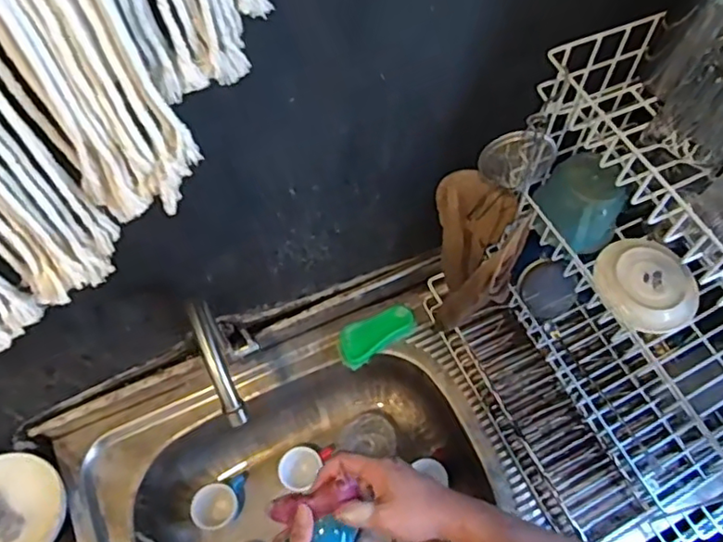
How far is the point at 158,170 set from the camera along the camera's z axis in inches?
17.92

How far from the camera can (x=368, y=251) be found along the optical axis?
0.853 metres

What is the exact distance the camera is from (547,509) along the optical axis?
0.809 metres

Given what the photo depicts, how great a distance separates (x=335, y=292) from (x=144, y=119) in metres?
0.517

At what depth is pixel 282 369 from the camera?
91.8 cm

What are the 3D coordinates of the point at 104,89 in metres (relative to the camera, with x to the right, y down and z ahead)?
(-0.155, -0.111, 0.392)

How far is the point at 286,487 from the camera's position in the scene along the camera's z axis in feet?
3.020

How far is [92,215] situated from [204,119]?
4.99 inches

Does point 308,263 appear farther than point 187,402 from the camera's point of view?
No

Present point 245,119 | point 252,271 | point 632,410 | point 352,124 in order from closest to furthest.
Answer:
point 245,119 → point 352,124 → point 252,271 → point 632,410

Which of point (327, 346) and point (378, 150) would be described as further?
point (327, 346)

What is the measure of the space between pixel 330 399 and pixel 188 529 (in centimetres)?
27.5

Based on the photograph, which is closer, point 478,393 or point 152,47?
point 152,47

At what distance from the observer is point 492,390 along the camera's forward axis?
2.859 feet

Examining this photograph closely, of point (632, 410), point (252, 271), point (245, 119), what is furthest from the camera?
point (632, 410)

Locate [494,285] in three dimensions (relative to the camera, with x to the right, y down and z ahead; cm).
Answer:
(17.7, 2.0, 79.0)

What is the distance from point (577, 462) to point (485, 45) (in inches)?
22.58

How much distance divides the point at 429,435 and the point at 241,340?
36.3 cm

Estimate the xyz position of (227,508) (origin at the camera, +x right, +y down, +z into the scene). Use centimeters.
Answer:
(-19.7, 35.5, 94.0)

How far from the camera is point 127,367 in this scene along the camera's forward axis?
2.718ft

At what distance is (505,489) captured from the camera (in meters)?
0.830

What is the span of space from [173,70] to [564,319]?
0.698 m

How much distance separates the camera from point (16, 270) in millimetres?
518
